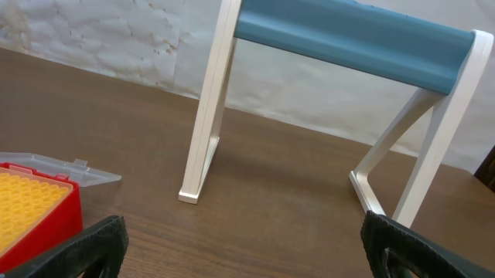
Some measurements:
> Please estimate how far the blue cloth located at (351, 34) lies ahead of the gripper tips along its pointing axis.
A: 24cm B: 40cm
A
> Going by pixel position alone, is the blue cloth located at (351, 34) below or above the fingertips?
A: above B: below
A
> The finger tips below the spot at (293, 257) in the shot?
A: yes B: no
B
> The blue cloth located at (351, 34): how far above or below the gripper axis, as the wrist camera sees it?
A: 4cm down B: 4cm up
B
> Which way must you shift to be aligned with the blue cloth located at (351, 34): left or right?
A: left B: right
B
